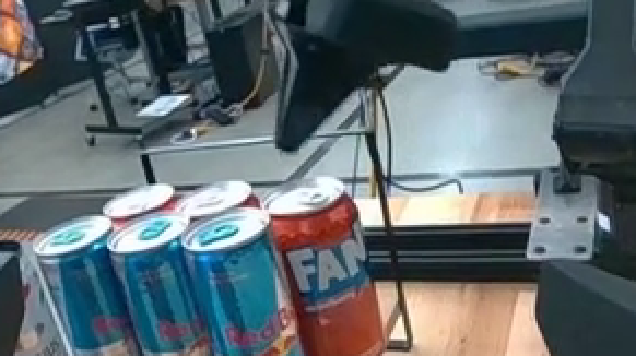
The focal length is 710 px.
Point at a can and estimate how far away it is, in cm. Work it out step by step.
Location: (213, 309)
Edges: (212, 340), (296, 317)
Size in the image = √((296 - 212)² + (340 - 317)²) = 87 px
Real size ≈ 5.0 cm
Distance from the camera = focal length × real size / size in the image = 710 × 5.0 / 87 = 40.8 cm
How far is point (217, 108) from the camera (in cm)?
442.9
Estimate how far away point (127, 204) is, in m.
0.513
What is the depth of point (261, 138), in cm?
362.2
